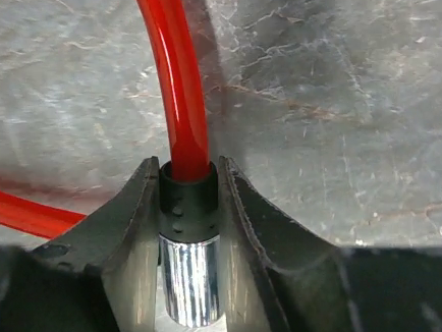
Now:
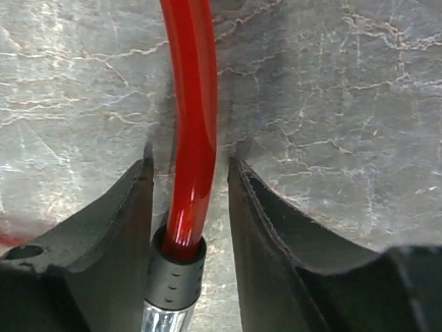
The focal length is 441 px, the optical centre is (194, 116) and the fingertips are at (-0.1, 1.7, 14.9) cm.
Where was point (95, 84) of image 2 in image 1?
[48, 18]
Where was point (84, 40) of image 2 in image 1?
out of view
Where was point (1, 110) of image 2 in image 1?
out of view
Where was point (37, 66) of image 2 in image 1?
[5, 17]
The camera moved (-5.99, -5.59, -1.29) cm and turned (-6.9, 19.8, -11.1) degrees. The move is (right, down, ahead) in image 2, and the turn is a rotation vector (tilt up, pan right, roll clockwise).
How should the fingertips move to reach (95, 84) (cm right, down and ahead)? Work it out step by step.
Same point in image 1: (48, 18)
Lens distortion: small
With the camera's turn undone = (48, 18) rotated by (6.9, -19.8, 11.1) degrees = (-127, -117)
Shift in x = -127 − 95 = -222 px
Pixels from centre = -127 − 194 = -321 px
Depth = (focal length × move right − pixels from centre × move ahead) / shift = (441 × (-5.99) − (-321) × (-1.29)) / (-222) = (-2641.59 − 414.09) / (-222) = -3055.68 / (-222) = 13.8 cm
Right of the camera = (x − centre x) × depth / focal length = (95 − 194) × 13.8 / 441 = -3.1 cm
Down from the camera = (y − centre y) × depth / focal length = (84 − 116) × 13.8 / 441 = -1.0 cm
Offset = (right, down, depth) − fingertips = (-3.1, -1.0, 13.8) − (-0.1, 1.7, 14.9) = (-3.0, -2.7, -1.1) cm
Between the fingers? no
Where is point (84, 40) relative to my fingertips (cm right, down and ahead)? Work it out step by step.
Same point in image 1: out of view, so can't triangulate
Depth by eye ≈ 13.1 cm
Right of the camera = (x − centre x) × depth / focal length = (84 − 194) × 13.1 / 441 = -3.3 cm
Down from the camera = (y − centre y) × depth / focal length = (40 − 116) × 13.1 / 441 = -2.3 cm
Offset = (right, down, depth) − fingertips = (-3.3, -2.3, 13.1) − (-0.1, 1.7, 14.9) = (-3.2, -4.0, -1.8) cm
Between the fingers? no
